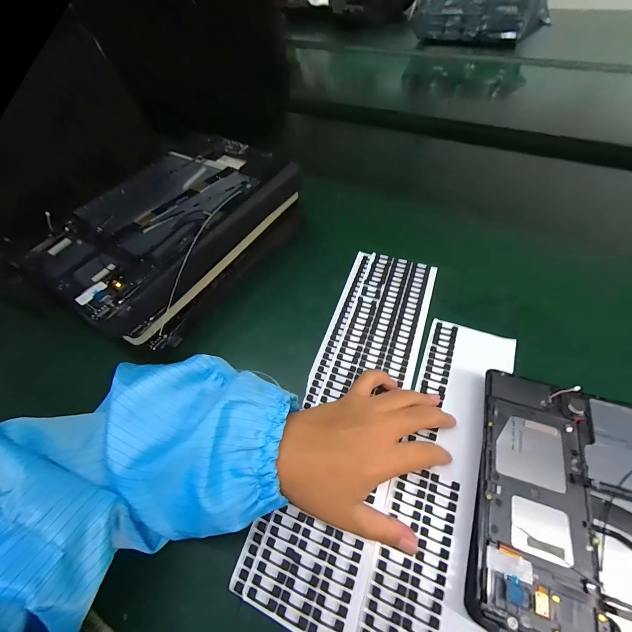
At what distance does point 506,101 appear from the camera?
28.91 inches

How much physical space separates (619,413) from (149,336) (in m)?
0.367

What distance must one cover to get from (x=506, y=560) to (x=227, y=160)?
41.0 centimetres

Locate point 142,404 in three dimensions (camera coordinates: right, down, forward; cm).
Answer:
(-11.4, 5.8, 19.7)

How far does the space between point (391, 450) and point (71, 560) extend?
0.179 m

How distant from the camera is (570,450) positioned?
0.657ft

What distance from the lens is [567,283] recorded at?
0.517 meters

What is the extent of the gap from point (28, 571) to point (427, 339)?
291 millimetres

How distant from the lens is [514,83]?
70.3cm

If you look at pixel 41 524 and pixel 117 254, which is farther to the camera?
pixel 117 254

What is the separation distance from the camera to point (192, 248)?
255mm

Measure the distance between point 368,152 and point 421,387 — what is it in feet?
1.017

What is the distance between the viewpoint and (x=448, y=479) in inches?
8.57

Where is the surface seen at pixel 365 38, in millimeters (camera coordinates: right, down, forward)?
(168, -932, 1005)

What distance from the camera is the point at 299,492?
18.8 cm

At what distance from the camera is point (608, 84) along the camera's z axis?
2.144ft

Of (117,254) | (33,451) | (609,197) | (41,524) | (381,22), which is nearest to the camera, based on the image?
(41,524)

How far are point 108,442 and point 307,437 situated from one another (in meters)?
0.124

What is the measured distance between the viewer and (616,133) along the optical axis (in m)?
0.702

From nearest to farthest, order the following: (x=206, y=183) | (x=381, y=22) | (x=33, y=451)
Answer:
1. (x=33, y=451)
2. (x=206, y=183)
3. (x=381, y=22)

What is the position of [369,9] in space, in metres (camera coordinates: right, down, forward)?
(0.165, -0.947, 0.925)

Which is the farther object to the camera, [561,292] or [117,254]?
[561,292]
